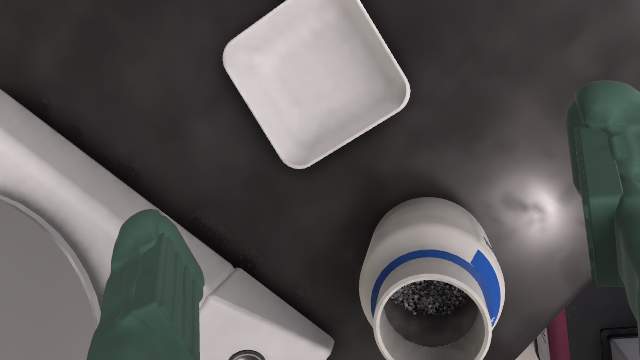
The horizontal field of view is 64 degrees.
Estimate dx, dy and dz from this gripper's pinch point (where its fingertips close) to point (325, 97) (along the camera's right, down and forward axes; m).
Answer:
(-0.008, -0.051, 0.154)

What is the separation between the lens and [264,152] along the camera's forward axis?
30.4 cm

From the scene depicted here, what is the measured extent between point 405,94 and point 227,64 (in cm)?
9.8

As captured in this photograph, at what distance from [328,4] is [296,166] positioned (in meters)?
0.089

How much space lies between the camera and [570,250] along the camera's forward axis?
0.280 m

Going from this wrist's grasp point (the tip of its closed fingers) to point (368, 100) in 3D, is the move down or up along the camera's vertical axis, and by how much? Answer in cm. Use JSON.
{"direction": "up", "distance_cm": 4.8}

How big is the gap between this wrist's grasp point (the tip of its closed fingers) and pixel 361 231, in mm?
168

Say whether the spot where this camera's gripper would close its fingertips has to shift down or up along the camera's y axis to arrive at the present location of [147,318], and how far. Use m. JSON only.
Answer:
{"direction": "down", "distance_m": 0.025}

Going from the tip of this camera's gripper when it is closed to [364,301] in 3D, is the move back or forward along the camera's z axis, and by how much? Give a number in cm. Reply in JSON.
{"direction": "forward", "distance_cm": 10.3}

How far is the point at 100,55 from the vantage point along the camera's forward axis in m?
0.313

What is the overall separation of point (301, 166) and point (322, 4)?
88 millimetres

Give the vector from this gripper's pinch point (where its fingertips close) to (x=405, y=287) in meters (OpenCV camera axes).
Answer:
(0.035, 0.055, 0.145)

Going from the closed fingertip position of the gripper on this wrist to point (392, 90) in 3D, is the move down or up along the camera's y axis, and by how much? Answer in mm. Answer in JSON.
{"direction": "up", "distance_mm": 52}

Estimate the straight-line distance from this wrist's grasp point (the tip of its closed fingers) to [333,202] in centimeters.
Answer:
16.6

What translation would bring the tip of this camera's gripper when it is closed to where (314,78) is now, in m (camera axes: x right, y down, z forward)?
(-0.015, -0.061, 0.153)

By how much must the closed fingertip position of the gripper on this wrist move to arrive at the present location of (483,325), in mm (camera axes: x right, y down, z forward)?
(53, 53, 66)

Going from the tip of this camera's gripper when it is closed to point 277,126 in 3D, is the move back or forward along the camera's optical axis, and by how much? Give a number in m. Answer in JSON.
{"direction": "forward", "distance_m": 0.151}

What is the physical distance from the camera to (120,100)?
316mm

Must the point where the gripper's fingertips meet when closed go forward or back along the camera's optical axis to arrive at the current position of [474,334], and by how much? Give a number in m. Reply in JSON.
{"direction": "forward", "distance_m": 0.079}

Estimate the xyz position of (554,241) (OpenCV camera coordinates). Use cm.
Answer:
(12.9, 3.4, 28.1)
